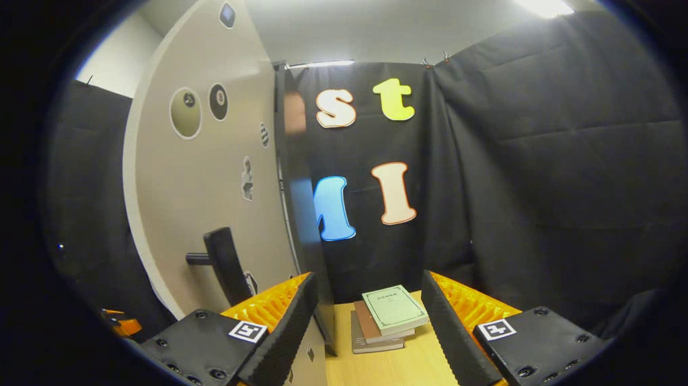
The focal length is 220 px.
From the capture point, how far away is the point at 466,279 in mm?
813

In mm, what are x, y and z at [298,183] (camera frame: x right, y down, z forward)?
(-112, -25, 516)

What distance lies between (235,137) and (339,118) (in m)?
0.78

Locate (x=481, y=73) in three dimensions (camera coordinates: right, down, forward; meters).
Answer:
(0.592, -0.608, 0.667)

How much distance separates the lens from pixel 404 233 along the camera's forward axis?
95.4 centimetres

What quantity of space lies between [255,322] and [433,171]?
985 millimetres

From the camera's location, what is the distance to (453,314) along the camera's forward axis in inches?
3.22

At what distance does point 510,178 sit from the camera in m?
0.61

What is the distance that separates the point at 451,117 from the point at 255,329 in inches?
42.23

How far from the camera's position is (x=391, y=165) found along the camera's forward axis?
3.161 ft

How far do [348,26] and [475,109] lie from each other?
937mm

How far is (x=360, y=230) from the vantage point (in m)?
0.94

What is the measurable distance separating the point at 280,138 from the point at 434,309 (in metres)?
0.42

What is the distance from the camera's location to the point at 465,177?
2.650 ft

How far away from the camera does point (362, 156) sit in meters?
0.96

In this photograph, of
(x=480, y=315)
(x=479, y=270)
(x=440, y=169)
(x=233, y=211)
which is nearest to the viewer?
(x=480, y=315)

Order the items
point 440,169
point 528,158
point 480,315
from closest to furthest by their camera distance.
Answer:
point 480,315 → point 528,158 → point 440,169

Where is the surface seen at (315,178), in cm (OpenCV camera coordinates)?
(-12.3, -6.8, 92.1)

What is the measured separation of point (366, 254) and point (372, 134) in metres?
0.63

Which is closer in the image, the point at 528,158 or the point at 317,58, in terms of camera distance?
the point at 528,158

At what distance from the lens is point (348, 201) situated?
93.7cm

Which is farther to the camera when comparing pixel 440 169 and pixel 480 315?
pixel 440 169

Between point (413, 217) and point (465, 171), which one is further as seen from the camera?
point (413, 217)
